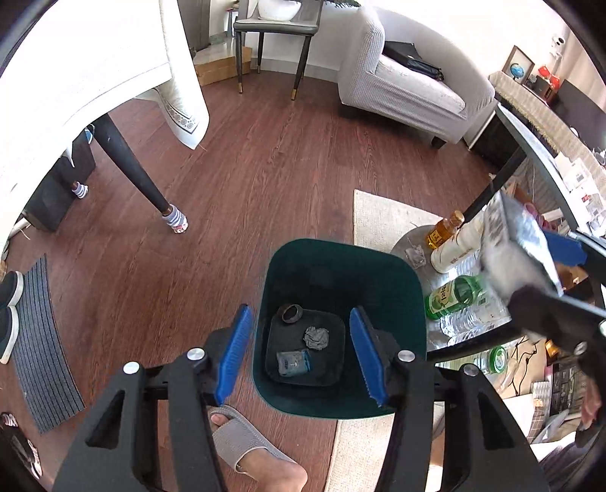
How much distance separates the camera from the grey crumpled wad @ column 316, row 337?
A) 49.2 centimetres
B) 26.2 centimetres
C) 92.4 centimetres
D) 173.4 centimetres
A
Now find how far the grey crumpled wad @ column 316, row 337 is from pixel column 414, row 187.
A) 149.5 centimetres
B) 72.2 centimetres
B
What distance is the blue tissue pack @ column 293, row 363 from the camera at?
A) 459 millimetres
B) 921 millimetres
A
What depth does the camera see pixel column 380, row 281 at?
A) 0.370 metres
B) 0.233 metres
A
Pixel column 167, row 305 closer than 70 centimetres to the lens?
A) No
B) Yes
B
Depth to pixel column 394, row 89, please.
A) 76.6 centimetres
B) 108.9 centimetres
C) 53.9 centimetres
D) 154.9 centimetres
A
